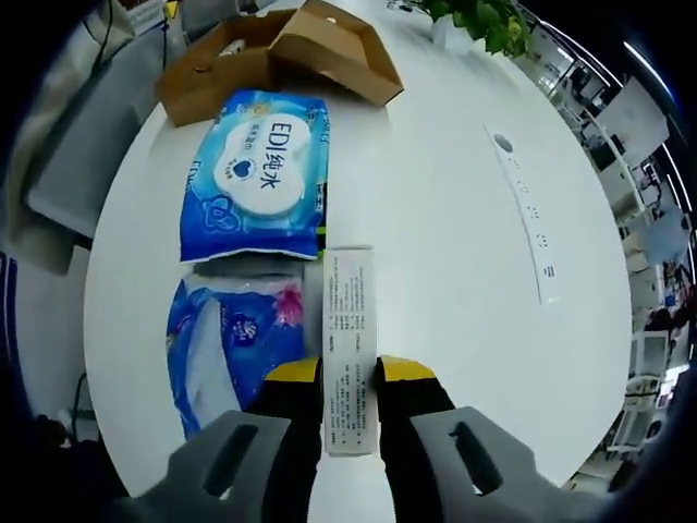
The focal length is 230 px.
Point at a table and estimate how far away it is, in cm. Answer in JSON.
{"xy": [457, 240], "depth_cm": 20.7}
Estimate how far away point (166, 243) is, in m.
0.171
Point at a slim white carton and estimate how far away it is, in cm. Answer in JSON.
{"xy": [349, 327], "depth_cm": 11.7}
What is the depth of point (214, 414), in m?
0.089
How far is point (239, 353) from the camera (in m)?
0.107
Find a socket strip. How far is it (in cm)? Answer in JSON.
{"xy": [525, 207], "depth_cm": 23.9}
